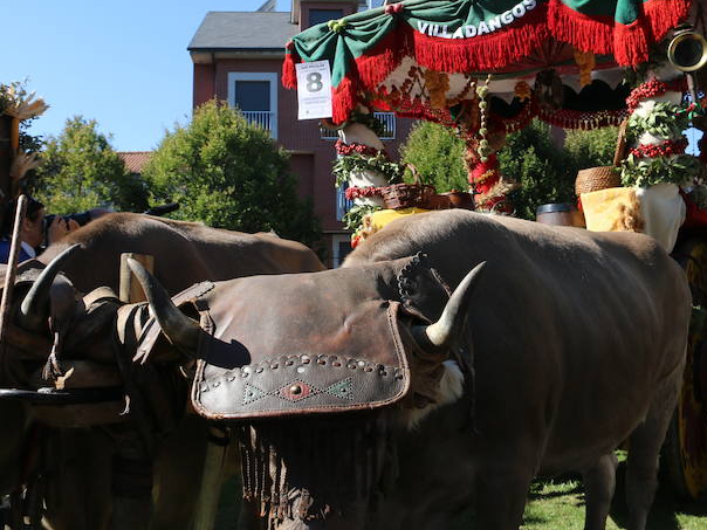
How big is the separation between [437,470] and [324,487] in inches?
31.1

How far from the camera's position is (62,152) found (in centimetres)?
2440

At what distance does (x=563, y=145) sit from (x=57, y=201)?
46.3 feet

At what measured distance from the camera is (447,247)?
3.52 meters

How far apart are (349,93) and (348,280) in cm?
484

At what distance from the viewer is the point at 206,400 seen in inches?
94.4

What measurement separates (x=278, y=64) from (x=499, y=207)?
67.7 ft

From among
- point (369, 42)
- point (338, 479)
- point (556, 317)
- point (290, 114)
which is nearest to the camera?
point (338, 479)

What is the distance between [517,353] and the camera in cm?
335

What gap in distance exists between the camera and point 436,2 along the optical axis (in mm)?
6947

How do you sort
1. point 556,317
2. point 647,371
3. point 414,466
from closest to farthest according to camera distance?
point 414,466 < point 556,317 < point 647,371

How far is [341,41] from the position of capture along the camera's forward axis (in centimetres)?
738

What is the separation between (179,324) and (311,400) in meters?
0.52

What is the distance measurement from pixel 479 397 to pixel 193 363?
1.17m

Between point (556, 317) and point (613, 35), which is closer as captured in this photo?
point (556, 317)

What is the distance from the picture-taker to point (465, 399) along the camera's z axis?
3.06m

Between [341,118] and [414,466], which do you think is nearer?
[414,466]

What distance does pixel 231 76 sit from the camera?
27.1 metres

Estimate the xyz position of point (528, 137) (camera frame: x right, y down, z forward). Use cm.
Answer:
(424, -310, 2045)

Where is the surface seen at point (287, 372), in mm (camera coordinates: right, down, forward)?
(-190, 310, 2368)

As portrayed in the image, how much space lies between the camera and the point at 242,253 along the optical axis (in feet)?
18.1

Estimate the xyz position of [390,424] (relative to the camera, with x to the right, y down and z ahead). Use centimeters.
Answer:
(11, 49, 253)

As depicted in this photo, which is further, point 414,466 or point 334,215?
point 334,215
